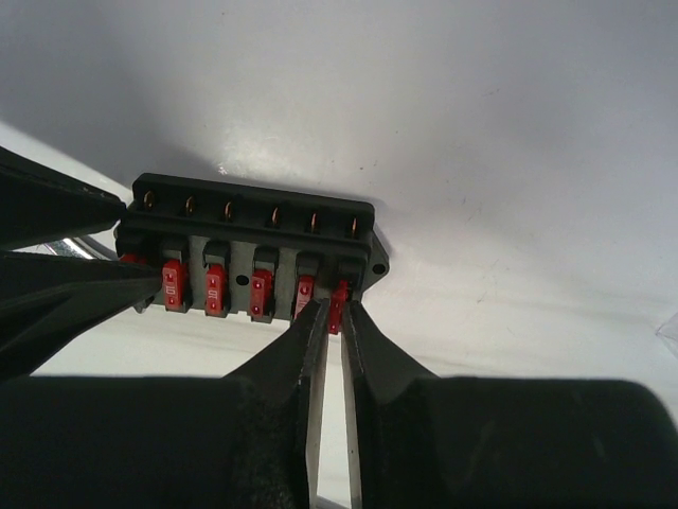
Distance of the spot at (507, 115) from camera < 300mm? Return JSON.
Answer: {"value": true}
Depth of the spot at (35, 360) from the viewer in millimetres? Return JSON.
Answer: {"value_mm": 124}
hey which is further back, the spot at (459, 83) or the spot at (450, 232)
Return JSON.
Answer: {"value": "spot at (450, 232)"}
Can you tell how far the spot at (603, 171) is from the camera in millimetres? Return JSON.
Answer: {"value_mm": 152}
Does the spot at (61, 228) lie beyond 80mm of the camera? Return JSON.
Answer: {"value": true}
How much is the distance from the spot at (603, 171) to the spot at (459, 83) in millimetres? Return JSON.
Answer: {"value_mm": 65}
